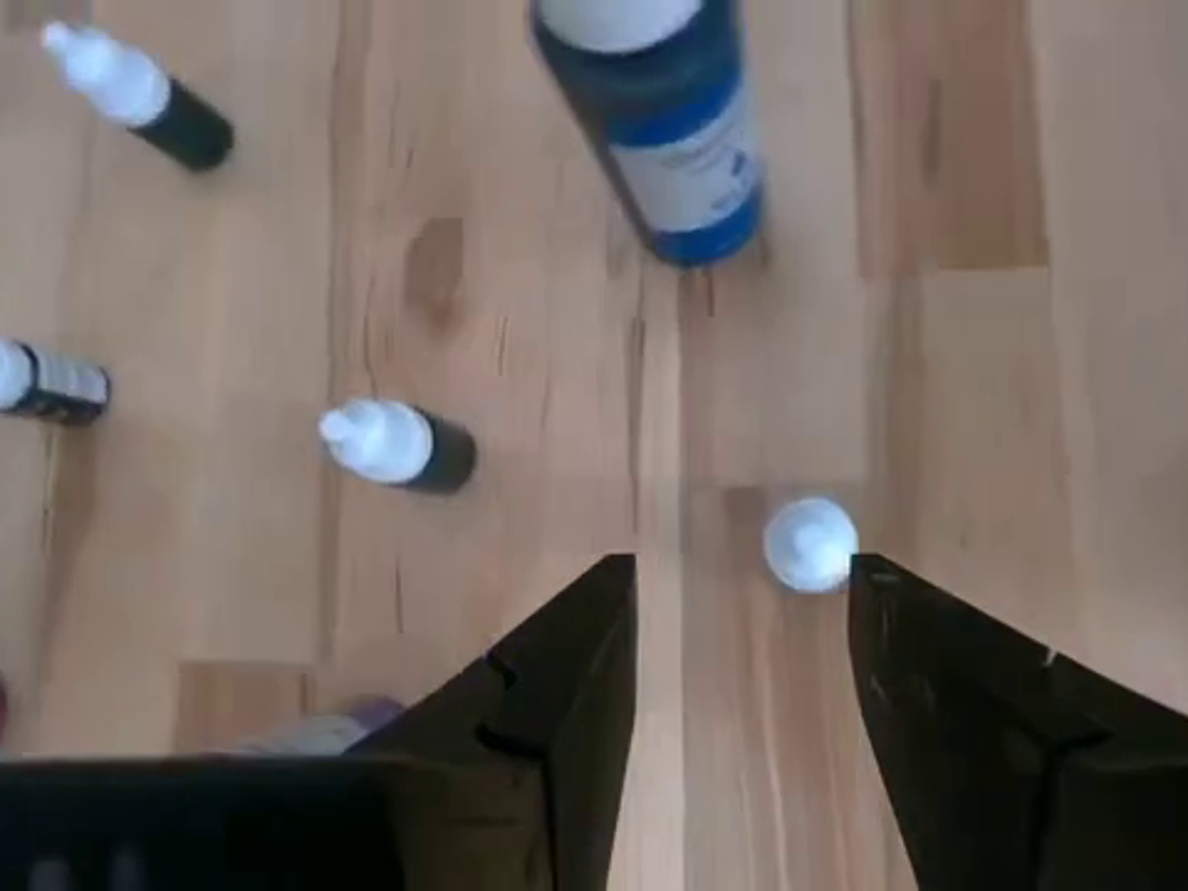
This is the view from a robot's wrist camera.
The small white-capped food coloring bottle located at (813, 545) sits 0.148 meters from the camera.
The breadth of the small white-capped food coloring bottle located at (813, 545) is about 0.018 meters.
